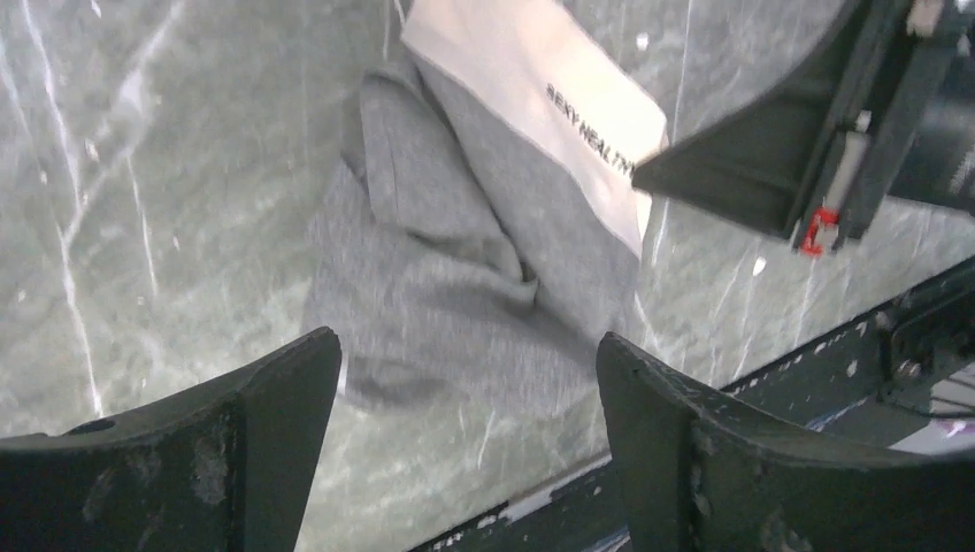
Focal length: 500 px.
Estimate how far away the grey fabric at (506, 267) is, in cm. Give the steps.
Real size ~ 15.1 cm
Edge pixels: (320, 209), (629, 306)
Size in the image = sqrt((629 - 320)**2 + (306 - 209)**2) = 324 px
Distance from the camera = focal length * real size / size in the image = 500 * 15.1 / 324 = 23.3 cm
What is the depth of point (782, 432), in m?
0.07
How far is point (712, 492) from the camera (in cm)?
7.3
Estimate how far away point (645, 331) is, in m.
0.30
